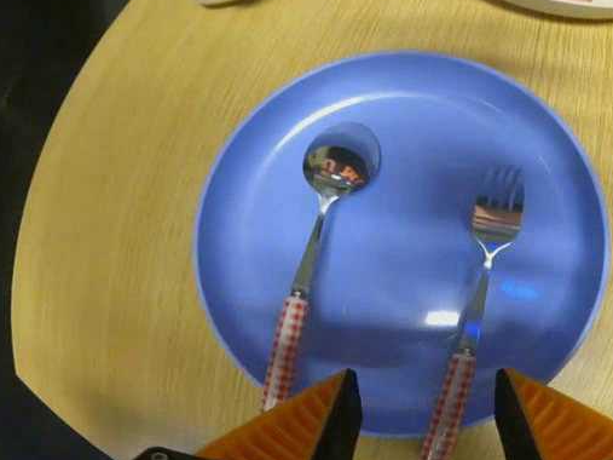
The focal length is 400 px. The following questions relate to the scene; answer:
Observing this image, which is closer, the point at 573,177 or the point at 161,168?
the point at 573,177

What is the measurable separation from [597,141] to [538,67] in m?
0.065

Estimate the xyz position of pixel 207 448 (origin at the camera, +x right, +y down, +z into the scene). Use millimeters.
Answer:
(-35, 72, 98)

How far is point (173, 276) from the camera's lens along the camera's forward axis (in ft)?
0.837

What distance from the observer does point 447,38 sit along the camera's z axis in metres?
0.213

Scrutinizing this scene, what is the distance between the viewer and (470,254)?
0.182 metres

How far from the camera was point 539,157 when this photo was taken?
0.169 meters

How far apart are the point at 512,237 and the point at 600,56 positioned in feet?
0.501

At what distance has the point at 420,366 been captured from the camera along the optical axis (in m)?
0.181

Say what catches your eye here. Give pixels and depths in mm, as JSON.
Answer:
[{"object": "fork", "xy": [476, 300], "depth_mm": 175}, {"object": "spoon", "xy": [312, 252], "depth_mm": 203}, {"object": "blue plate", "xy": [418, 119], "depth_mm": 200}]

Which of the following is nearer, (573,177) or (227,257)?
(573,177)

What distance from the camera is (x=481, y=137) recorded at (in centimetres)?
18.6

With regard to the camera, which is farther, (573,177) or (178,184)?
(178,184)

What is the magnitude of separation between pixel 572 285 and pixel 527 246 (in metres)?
0.032

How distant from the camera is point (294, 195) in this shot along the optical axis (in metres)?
0.220

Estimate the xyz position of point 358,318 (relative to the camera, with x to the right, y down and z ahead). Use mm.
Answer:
(25, 52, 199)

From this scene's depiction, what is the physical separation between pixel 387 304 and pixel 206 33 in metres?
0.279

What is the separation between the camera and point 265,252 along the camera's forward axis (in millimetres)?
221
